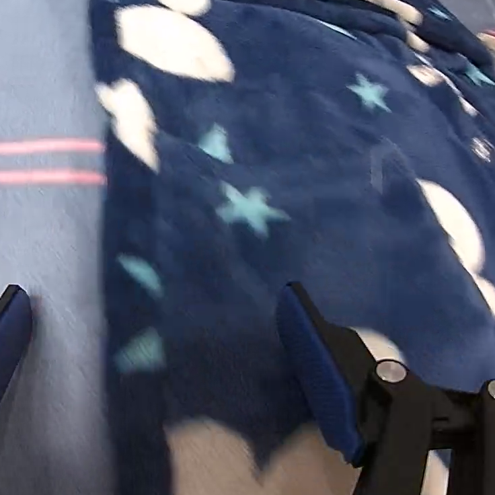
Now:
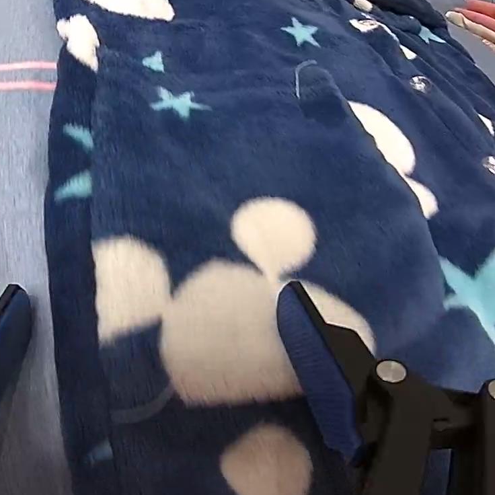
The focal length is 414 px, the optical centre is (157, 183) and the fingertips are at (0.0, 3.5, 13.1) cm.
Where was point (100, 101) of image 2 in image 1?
[161, 215]
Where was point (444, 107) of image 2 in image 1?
out of view
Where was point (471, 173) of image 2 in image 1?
out of view
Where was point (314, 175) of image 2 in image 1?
[396, 296]
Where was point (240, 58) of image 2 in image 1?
[313, 137]
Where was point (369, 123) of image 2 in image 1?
[442, 212]
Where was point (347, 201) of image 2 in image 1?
[427, 325]
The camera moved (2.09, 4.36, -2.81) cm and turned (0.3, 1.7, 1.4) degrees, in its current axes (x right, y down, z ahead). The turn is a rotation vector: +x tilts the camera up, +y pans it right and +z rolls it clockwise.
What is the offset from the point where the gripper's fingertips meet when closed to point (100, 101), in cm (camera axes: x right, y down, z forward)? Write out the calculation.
Same point in image 1: (161, 215)
Lens distortion: small
Corrected for the turn = (161, 215) rotated by (-0.3, -1.7, -1.4) degrees = (150, 217)
Shift in y = 217 − 101 = 116 px
Pixels from centre = 217 − 183 = 34 px
Depth = (focal length × move down − pixels from centre × move ahead) / shift = (414 × 4.36 − 34 × (-2.81)) / 116 = (1805.04 − (-95.54)) / 116 = 1900.58 / 116 = 16.4 cm
Right of the camera = (x − centre x) × depth / focal length = (100 − 157) × 16.4 / 414 = -2.3 cm
Down from the camera = (y − centre y) × depth / focal length = (101 − 183) × 16.4 / 414 = -3.2 cm
Offset = (right, down, depth) − fingertips = (-2.3, -3.2, 16.4) − (0.0, 3.5, 13.1) = (-2.3, -6.7, 3.3) cm
Between the fingers? no
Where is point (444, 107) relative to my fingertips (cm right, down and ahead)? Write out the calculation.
Same point in image 1: out of view, so can't triangulate
Estimated depth ≈ 21.3 cm
Right of the camera ≈ 18.2 cm
Down from the camera ≈ -4.8 cm
Offset = (right, down, depth) − fingertips = (18.2, -4.8, 21.3) − (0.0, 3.5, 13.1) = (18.2, -8.3, 8.2) cm
Between the fingers? no
